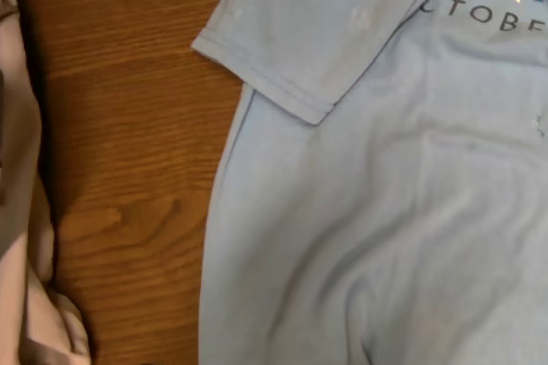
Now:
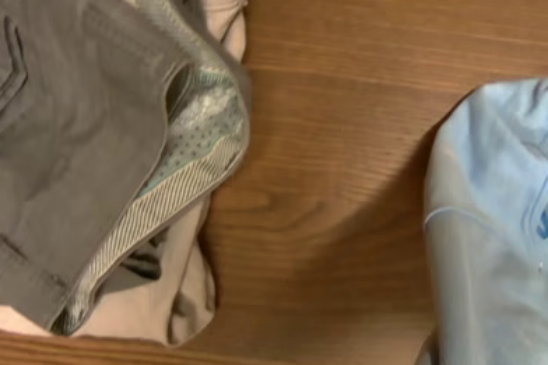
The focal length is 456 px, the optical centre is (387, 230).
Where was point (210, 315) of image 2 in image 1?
[84, 359]
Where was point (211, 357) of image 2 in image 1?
out of view
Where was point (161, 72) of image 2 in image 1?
out of view
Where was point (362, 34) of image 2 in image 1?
[166, 1]
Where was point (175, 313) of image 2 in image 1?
out of view
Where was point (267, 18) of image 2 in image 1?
[59, 16]
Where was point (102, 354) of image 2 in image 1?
out of view
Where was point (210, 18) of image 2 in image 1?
out of view
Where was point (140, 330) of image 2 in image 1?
out of view
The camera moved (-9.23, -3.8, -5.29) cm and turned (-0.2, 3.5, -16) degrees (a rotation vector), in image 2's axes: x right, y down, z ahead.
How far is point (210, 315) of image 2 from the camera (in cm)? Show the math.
Match in image 1: (84, 359)
Lens distortion: small
Corrected for the turn = (84, 359) rotated by (0.2, -3.5, 16) degrees = (17, 267)
Disparity in x = 17 − 210 = -193 px
Pixels from centre = 17 − 387 = -370 px
Depth = (focal length × move right − pixels from centre × move ahead) ÷ disparity = (456 × (-9.23) − (-370) × (-5.29)) ÷ (-193) = (-4208.88 − 1957.3) ÷ (-193) = -6166.18 ÷ (-193) = 31.9 cm
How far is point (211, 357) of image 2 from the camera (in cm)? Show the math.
Match in image 1: out of view, so can't triangulate
Depth ≈ 33.5 cm
